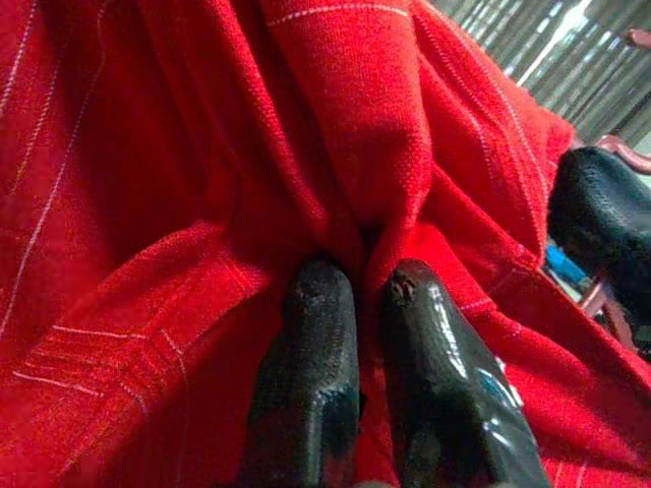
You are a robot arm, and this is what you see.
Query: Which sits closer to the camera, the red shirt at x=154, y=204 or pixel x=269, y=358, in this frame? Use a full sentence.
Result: Comparing how far the red shirt at x=154, y=204 and pixel x=269, y=358 are from the camera, the nearer is pixel x=269, y=358.
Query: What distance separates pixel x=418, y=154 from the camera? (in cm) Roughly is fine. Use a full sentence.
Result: In this image, the depth of pixel x=418, y=154 is roughly 8 cm.
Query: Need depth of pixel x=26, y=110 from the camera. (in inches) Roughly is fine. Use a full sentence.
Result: Relative to the camera, pixel x=26, y=110 sits at a depth of 4 in.
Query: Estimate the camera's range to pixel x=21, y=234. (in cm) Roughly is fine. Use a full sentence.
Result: From where the picture was taken, pixel x=21, y=234 is about 11 cm away.
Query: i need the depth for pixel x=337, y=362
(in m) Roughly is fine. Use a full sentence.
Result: The z-distance from the camera to pixel x=337, y=362 is 0.06 m.
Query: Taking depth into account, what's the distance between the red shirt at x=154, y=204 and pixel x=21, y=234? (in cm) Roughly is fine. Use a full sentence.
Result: The straight-line distance between the red shirt at x=154, y=204 and pixel x=21, y=234 is 4 cm.
